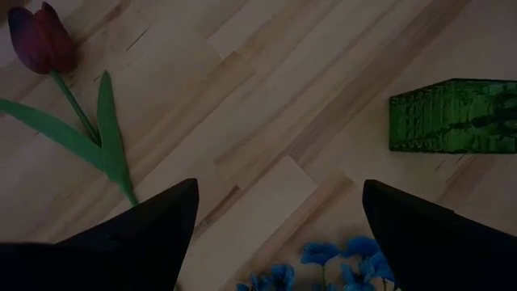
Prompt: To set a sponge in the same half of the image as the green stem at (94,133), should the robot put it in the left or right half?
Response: left

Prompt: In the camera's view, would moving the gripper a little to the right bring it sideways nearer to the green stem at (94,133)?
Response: no

